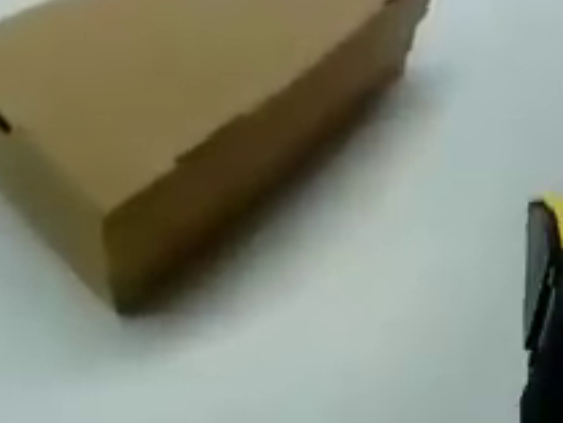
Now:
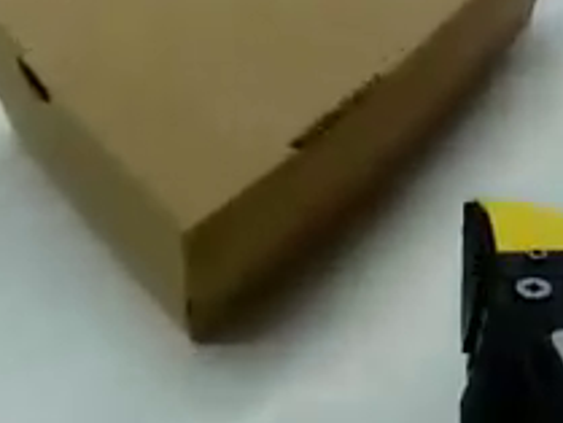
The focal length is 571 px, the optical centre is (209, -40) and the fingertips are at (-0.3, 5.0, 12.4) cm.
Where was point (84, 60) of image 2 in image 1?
[41, 105]
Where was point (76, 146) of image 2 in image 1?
[31, 165]
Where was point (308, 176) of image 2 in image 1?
[193, 185]
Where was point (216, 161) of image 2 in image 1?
[127, 170]
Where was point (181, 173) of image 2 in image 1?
[103, 178]
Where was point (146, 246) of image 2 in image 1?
[78, 240]
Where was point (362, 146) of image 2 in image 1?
[241, 165]
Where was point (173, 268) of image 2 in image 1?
[96, 250]
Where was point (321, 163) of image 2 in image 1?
[207, 174]
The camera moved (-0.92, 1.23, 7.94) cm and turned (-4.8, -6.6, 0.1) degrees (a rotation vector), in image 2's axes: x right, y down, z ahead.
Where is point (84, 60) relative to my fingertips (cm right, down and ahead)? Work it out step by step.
Same point in image 1: (41, 105)
Lens distortion: too large to triangulate
Depth by eye ≈ 18.4 cm
Right of the camera = (x - centre x) × depth / focal length = (84 - 209) × 18.4 / 571 = -4.0 cm
Down from the camera = (y - centre y) × depth / focal length = (60 - (-40)) × 18.4 / 571 = 3.2 cm
From the fingertips = (right, down, depth) - fingertips = (-4.0, 3.2, 18.4) - (-0.3, 5.0, 12.4) = (-3.7, -1.8, 6.0) cm
Would closing now pinch that exact spot? no
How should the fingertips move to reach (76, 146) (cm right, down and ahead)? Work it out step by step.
Same point in image 1: (31, 165)
Lens distortion: too large to triangulate
Depth by eye ≈ 17.4 cm
Right of the camera ≈ -4.3 cm
Down from the camera ≈ 6.0 cm
From the fingertips = (right, down, depth) - fingertips = (-4.3, 6.0, 17.4) - (-0.3, 5.0, 12.4) = (-4.0, 1.0, 5.0) cm
Would closing now pinch that exact spot? no
